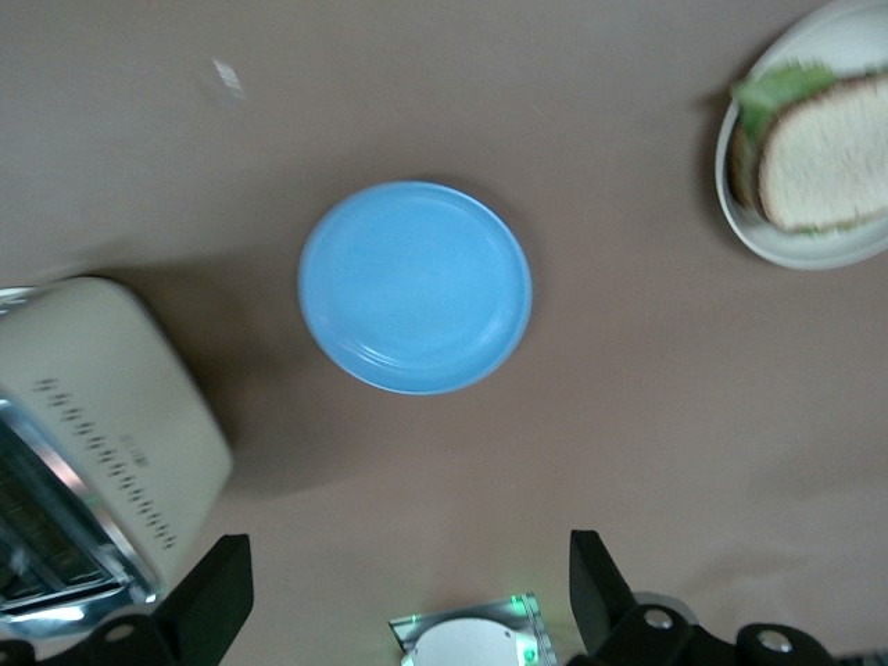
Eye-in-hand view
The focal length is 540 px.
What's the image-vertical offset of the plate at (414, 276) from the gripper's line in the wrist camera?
3.5 in up
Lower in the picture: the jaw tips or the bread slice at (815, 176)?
the jaw tips
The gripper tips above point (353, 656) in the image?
yes
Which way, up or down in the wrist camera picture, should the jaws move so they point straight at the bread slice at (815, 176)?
up
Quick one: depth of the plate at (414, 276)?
approx. 18.8 in
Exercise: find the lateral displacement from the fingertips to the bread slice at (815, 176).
11.4 in right
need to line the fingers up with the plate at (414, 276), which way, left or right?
left
